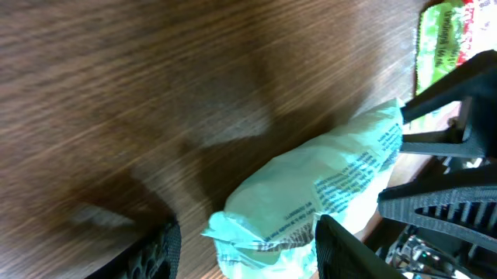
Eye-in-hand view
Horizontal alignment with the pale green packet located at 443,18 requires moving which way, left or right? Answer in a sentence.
Compared with the jaws, the pale green packet located at 443,18 is off to the right.

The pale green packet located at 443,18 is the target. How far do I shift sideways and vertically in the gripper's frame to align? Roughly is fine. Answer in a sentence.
The alignment correction needed for the pale green packet located at 443,18 in the tool frame is 13 cm to the right and 7 cm up.

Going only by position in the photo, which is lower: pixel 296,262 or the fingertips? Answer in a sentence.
Pixel 296,262 is lower in the photo.

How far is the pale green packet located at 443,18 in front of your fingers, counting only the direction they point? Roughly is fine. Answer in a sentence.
The approach-axis offset between the TCP and the pale green packet located at 443,18 is 12 cm.

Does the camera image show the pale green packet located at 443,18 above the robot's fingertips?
Yes.

